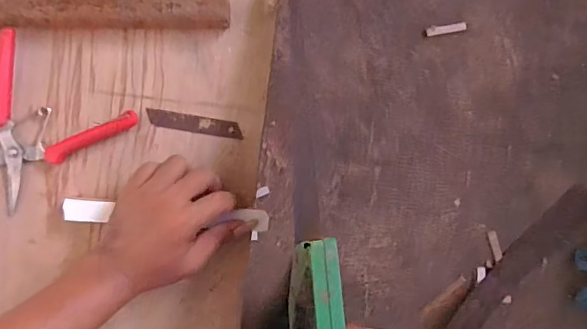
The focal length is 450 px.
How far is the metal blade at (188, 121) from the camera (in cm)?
47.5
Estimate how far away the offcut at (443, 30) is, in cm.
124.7
